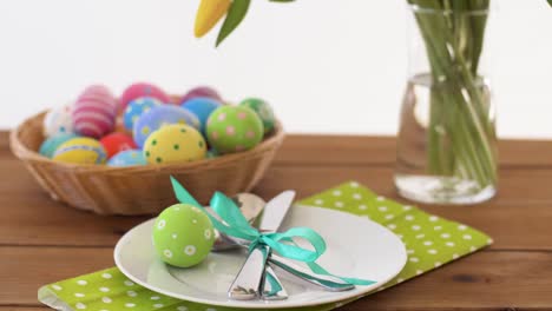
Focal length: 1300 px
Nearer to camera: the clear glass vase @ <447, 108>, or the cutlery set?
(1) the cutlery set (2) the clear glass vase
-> (1) the cutlery set
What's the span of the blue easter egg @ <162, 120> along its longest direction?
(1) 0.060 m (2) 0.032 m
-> (1) 0.060 m
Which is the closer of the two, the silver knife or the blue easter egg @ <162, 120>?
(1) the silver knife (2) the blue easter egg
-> (1) the silver knife
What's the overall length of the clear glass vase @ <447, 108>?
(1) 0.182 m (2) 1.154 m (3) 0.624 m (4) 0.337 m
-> (1) 0.182 m
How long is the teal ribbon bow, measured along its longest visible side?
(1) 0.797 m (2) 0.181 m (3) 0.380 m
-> (2) 0.181 m
